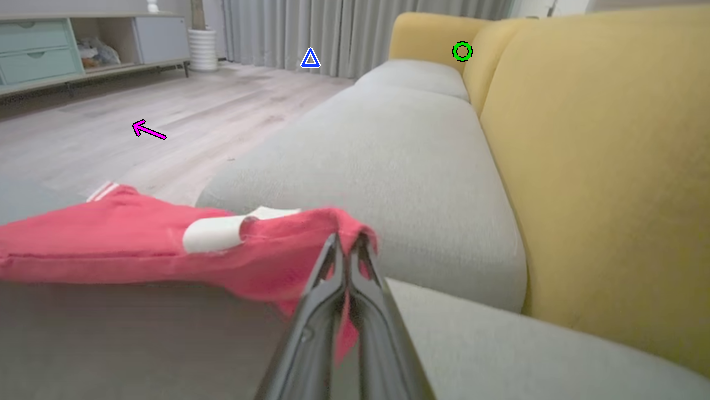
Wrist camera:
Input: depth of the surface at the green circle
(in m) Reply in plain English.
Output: Around 2.27 meters.
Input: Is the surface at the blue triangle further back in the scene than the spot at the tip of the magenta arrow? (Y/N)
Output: Y
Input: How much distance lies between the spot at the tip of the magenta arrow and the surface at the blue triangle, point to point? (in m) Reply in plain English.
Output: Somewhere around 2.25 meters.
